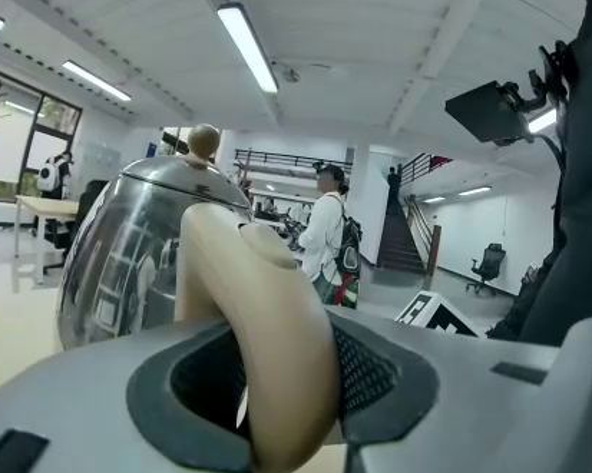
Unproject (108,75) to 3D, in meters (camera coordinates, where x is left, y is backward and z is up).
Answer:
(3.081, -2.208, 2.544)

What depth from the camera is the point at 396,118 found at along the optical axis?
9.135 ft

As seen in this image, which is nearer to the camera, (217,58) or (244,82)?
(217,58)

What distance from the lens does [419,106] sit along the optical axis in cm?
249.1

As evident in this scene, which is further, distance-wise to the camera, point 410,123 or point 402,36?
point 410,123

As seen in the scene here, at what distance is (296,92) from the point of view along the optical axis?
107.08 inches

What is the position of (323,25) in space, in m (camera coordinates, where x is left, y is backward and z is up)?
(-0.288, -1.436, 1.918)

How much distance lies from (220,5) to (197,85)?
1938 millimetres

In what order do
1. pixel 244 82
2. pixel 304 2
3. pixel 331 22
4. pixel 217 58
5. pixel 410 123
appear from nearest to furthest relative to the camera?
pixel 304 2 < pixel 331 22 < pixel 217 58 < pixel 244 82 < pixel 410 123

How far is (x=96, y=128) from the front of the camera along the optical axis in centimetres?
328.2

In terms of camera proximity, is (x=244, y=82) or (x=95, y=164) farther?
(x=95, y=164)

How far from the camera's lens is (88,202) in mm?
1636

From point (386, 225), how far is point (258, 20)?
17.198ft

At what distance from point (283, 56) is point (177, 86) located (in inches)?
81.73

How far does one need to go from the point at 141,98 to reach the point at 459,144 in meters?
6.10

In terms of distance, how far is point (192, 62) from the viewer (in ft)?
6.99

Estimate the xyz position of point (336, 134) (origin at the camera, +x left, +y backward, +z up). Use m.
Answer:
(-0.717, -3.464, 1.756)

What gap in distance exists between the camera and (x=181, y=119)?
3919 mm

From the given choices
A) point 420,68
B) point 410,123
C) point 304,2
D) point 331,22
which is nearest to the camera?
point 304,2

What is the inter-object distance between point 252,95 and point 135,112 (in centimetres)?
334.8

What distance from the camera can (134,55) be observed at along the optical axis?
187.5 cm

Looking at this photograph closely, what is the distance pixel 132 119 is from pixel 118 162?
1.22 metres

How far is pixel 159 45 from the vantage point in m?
1.74
